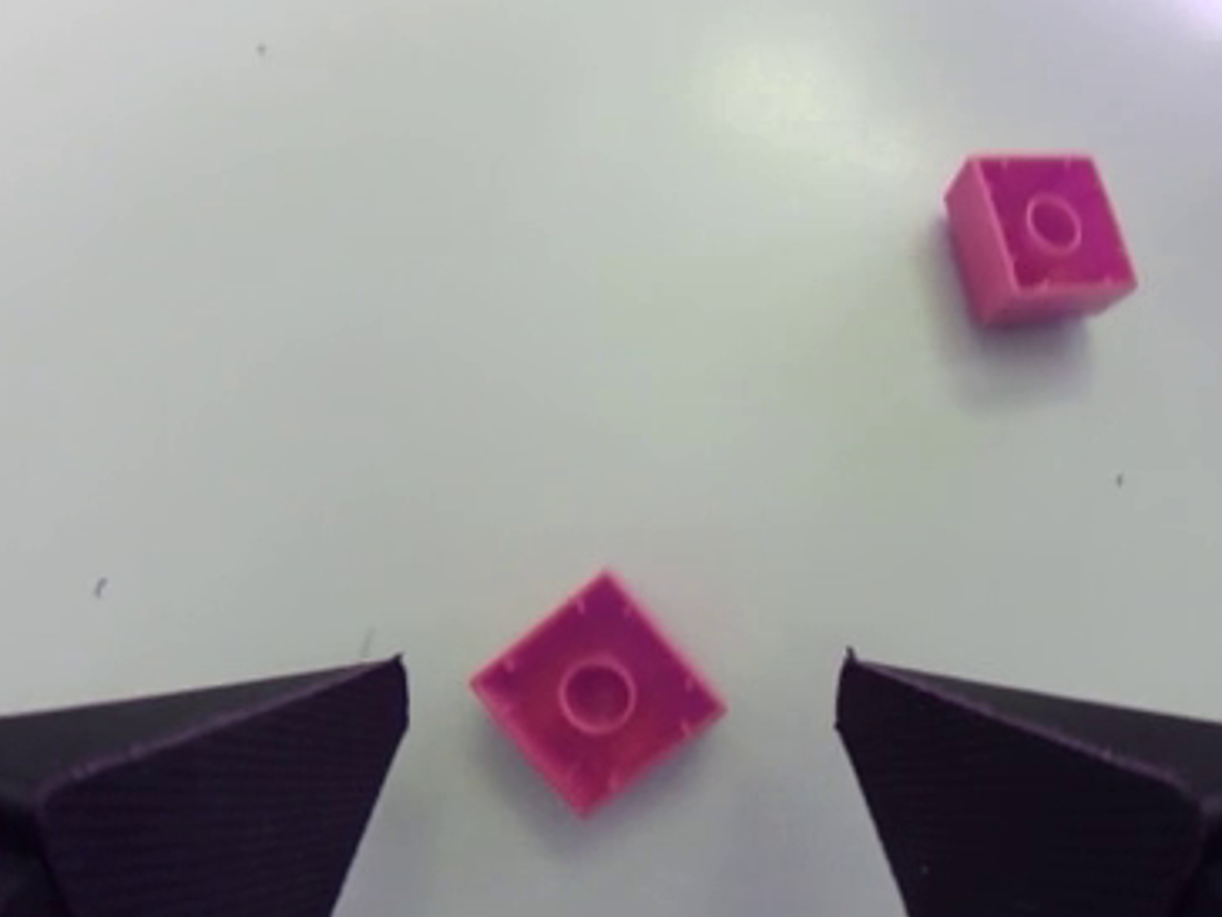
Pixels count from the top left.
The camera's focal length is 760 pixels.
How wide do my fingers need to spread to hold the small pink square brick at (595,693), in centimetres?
Around 3.0 centimeters
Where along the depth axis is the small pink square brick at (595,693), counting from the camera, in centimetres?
Around 12.5 centimeters
